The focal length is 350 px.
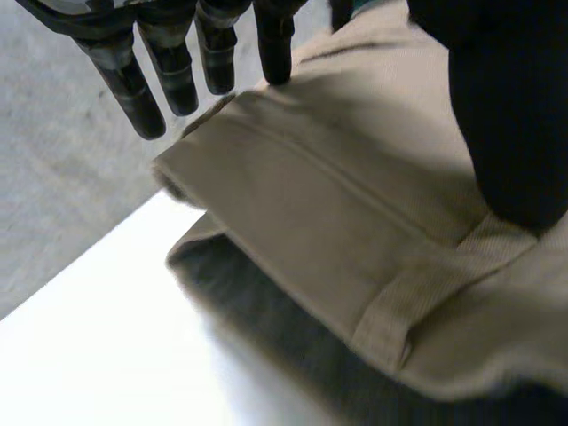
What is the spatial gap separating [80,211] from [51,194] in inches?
1.73

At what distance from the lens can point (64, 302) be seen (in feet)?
1.221

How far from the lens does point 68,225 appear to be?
0.507 meters

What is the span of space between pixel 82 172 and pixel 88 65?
159 mm

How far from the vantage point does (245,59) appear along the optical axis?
673 mm

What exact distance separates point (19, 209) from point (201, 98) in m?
0.329

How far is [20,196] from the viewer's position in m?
0.470

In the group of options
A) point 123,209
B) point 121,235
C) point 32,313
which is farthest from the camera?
point 123,209

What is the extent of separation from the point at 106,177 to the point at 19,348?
0.279 m

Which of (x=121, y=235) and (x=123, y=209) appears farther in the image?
(x=123, y=209)

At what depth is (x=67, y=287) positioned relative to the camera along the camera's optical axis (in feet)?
1.366

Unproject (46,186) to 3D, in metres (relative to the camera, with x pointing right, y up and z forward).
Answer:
(-0.337, 0.041, 0.488)

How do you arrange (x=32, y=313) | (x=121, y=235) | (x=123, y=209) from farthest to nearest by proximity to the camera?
(x=123, y=209) → (x=121, y=235) → (x=32, y=313)

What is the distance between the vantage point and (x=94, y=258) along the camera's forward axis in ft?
1.484

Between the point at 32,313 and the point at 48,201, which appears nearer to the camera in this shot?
the point at 32,313

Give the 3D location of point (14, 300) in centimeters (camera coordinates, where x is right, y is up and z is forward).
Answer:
(-36.9, -11.5, 47.1)

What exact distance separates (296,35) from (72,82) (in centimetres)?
46.0

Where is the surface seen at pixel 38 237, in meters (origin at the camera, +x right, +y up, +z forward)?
(-0.346, -0.030, 0.485)

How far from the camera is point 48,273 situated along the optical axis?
0.494 metres

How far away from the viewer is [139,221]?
47.9cm

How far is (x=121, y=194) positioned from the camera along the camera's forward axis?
0.548m

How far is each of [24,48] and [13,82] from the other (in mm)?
49
